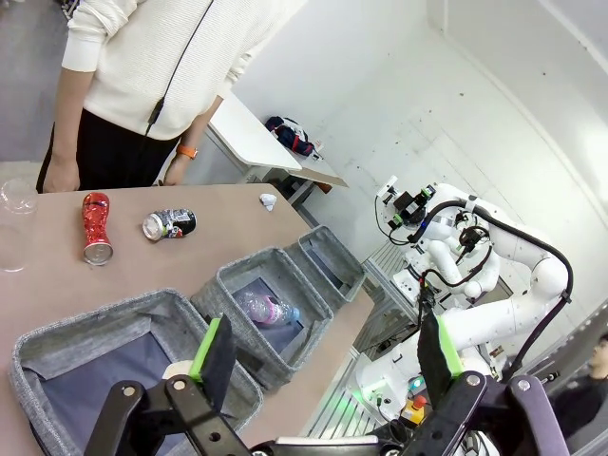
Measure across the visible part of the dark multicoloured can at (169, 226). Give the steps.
Physical size ≈ 5.6 cm
Edges: (167, 210), (171, 238)
Size in the image = √((171 - 167)² + (238 - 210)²) = 28 px
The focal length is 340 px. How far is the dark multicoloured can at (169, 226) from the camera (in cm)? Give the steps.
Depth = focal length · physical size / size in the image = 340 · 5.6 / 28 = 68.0 cm
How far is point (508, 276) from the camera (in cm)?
331.1
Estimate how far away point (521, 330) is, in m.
0.798
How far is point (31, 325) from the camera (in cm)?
33.2
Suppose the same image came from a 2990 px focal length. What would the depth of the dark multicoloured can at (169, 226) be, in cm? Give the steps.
Depth = focal length · physical size / size in the image = 2990 · 5.6 / 28 = 598.0 cm
